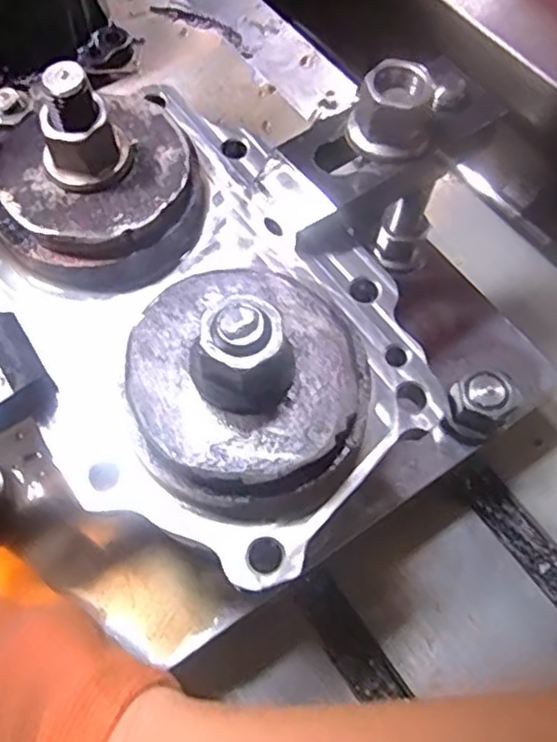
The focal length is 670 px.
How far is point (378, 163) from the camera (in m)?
0.243
